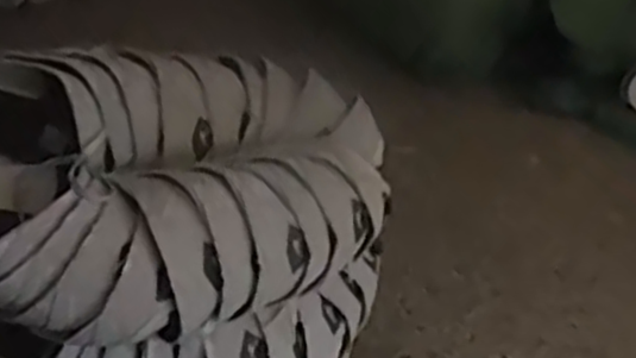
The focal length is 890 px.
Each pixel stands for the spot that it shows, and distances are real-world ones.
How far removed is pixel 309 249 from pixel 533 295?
23.41 inches

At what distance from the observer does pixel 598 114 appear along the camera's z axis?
5.832 ft

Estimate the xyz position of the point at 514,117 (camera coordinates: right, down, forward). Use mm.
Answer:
(383, -121, 1765)

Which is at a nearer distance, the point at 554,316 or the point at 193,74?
the point at 193,74

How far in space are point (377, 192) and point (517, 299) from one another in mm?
502

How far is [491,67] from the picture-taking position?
182.9cm

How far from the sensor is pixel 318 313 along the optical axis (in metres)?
0.890

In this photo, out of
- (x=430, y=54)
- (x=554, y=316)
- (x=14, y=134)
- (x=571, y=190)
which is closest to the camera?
(x=14, y=134)

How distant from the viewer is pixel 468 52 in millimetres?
1836

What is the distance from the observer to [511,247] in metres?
1.404

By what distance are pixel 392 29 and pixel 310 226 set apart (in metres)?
1.090

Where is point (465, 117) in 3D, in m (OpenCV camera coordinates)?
(0.287, -0.121, 1.760)

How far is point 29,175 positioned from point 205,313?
226 millimetres

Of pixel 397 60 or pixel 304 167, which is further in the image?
pixel 397 60

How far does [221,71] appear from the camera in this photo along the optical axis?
0.973 m

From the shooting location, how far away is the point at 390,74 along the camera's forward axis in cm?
183.9

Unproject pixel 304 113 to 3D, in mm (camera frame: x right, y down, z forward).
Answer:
(-15, -71, 970)

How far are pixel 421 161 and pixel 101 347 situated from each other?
891mm

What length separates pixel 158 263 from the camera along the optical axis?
0.761 metres

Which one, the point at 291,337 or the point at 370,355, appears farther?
the point at 370,355

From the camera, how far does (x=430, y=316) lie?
125.0 cm

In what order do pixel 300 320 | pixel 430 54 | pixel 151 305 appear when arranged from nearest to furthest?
pixel 151 305
pixel 300 320
pixel 430 54

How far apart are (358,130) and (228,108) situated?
5.76 inches
